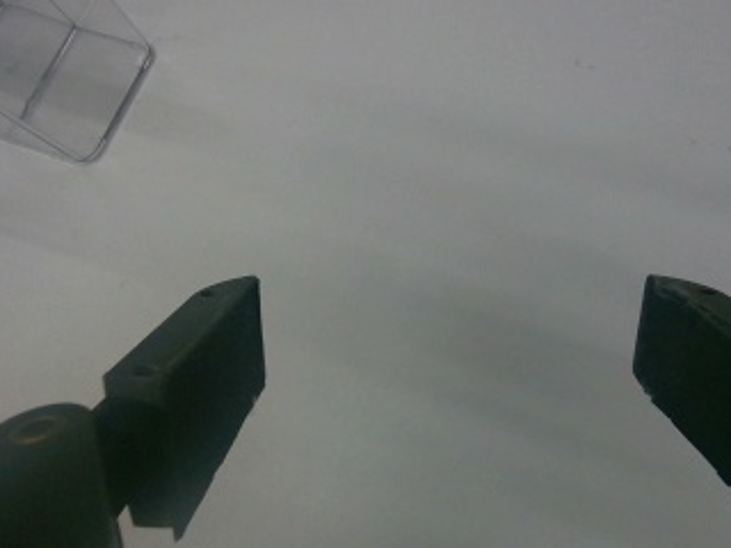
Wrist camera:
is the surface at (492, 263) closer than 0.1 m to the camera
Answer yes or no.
no
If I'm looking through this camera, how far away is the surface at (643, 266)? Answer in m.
Roughly 0.165 m.
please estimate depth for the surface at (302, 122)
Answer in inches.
Depth: 7.9 in.
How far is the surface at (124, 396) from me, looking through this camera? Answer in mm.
I'd estimate 65 mm.
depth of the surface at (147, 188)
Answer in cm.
Close to 20.5 cm.
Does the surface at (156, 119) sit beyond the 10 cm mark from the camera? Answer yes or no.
yes
